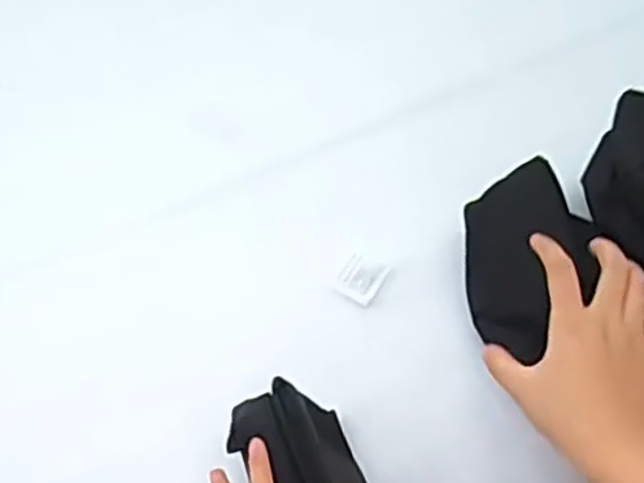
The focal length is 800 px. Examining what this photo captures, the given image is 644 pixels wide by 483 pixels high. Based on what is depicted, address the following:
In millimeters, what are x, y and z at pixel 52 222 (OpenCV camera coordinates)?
(-281, -19, 857)

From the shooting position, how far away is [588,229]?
60.1 centimetres

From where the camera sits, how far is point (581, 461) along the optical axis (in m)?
0.442

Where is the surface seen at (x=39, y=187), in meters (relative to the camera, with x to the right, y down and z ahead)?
(-0.294, -0.055, 0.858)

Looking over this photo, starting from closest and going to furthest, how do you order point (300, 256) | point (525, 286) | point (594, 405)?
point (594, 405)
point (525, 286)
point (300, 256)

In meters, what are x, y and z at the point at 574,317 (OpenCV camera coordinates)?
(0.156, 0.047, 0.486)

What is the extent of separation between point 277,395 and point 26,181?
0.444 meters

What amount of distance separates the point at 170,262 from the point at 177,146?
0.435 feet

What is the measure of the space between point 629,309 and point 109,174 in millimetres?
600

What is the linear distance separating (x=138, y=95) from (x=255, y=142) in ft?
0.453

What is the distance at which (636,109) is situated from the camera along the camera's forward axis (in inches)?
23.66

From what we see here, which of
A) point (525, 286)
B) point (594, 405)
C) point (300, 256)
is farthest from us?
point (300, 256)

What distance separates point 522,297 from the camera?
589 mm

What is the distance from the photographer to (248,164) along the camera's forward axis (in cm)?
93.5

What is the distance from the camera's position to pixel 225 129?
36.86 inches

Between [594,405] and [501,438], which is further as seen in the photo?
[501,438]

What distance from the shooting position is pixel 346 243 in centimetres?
92.6

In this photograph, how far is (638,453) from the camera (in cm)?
41.9

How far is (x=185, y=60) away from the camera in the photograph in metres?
0.931

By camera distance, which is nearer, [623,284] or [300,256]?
[623,284]

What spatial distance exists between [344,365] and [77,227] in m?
0.379

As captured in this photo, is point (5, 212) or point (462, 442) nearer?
point (462, 442)

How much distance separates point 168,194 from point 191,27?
0.631 feet
